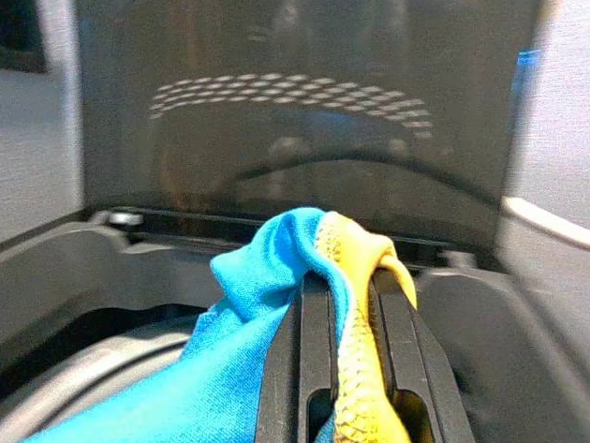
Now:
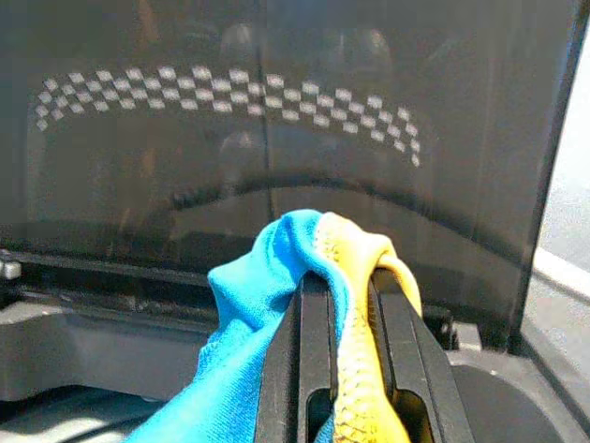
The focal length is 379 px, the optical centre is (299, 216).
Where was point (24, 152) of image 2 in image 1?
[141, 136]
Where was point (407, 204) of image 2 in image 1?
[417, 168]
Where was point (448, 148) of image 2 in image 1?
[447, 126]
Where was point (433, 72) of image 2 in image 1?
[435, 71]
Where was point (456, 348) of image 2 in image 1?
[450, 266]
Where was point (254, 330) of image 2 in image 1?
on the gripper
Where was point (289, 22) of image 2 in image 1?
[331, 38]
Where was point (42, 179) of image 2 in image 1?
[152, 155]
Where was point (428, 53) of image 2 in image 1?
[432, 58]
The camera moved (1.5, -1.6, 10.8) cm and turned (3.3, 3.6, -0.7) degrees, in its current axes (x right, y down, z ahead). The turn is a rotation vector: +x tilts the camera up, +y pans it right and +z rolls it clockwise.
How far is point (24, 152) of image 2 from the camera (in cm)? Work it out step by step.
In image 1: (141, 136)
Lens distortion: small
With the camera's turn undone = (141, 136) rotated by (-3.3, -3.6, 0.7) degrees = (115, 155)
Disparity in x = 115 - 24 = 91 px
Pixels from centre = 115 - 299 = -184 px
Depth = (focal length * move right - pixels from centre * move ahead) / disparity = (379 * 1.5 - (-184) * 10.8) / 91 = (568.5 - (-1987.2)) / 91 = 2555.7 / 91 = 28.1 cm
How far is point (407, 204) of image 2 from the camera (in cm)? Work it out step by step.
In image 1: (417, 168)
Lens distortion: small
With the camera's turn undone = (417, 168) rotated by (-3.3, -3.6, 0.7) degrees = (391, 192)
Disparity in x = 391 - 407 = -16 px
Pixels from centre = 391 - 299 = 92 px
Depth = (focal length * move right - pixels from centre * move ahead) / disparity = (379 * 1.5 - 92 * 10.8) / (-16) = (568.5 - 993.6) / (-16) = -425.1 / (-16) = 26.6 cm
